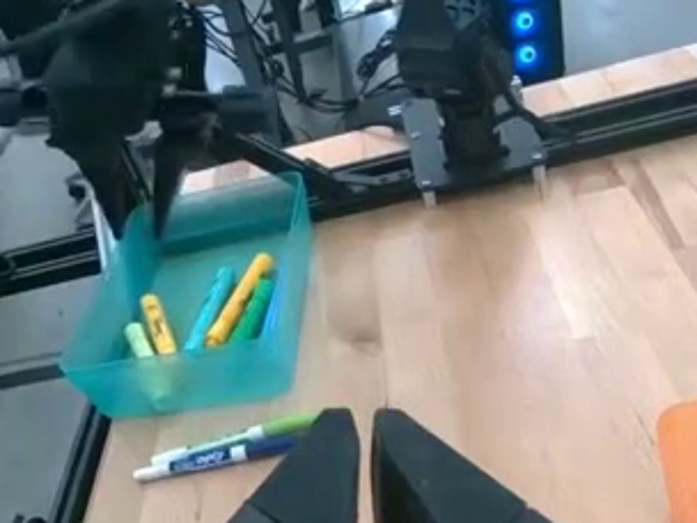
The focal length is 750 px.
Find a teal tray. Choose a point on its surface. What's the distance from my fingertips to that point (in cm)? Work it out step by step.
Where the fingertips would meet: at (371, 465), depth: about 10.9 cm
Teal tray: at (232, 221), depth: about 78.6 cm
Ahead = object depth - fingertip depth = 78.6 - 10.9 = 67.7 cm
Right of the fingertips: about -7.9 cm
Down from the fingertips: about -14.0 cm
Distance = sqrt(ahead^2 + right^2 + down^2) = sqrt(67.7^2 + (-7.9)^2 + (-14.0)^2) = 69.6 cm
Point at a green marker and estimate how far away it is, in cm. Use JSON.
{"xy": [278, 427], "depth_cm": 56.3}
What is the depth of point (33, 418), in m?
2.10
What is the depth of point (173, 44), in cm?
42.0
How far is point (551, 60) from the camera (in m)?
2.77
